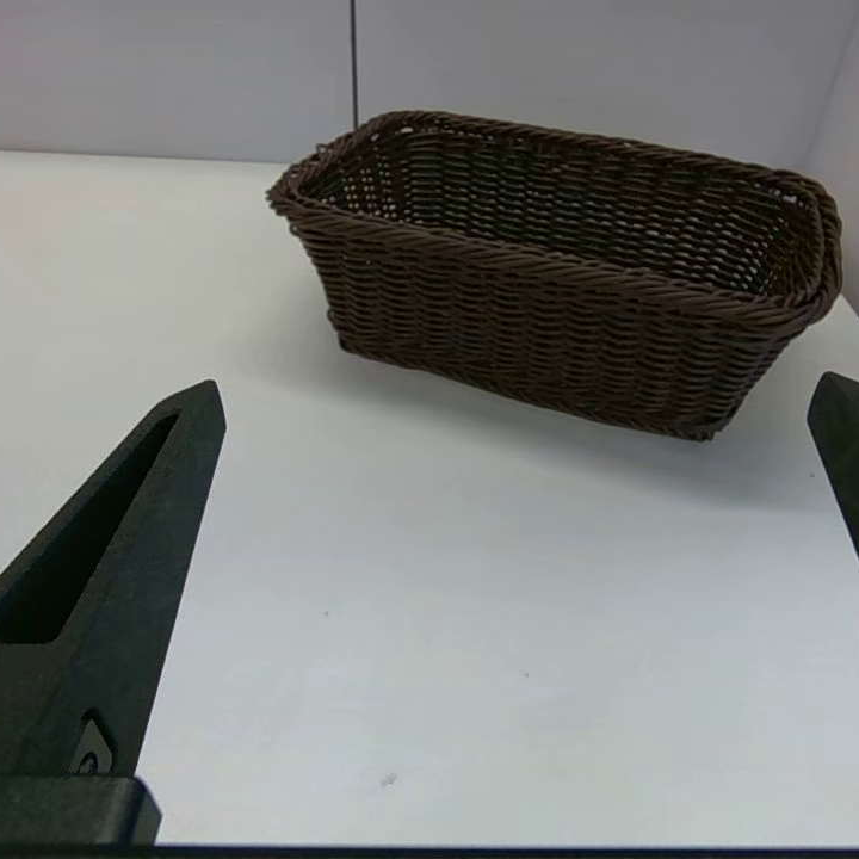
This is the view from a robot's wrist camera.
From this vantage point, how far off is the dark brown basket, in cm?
About 34.4 cm.
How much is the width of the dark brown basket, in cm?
Around 25.3 cm across.
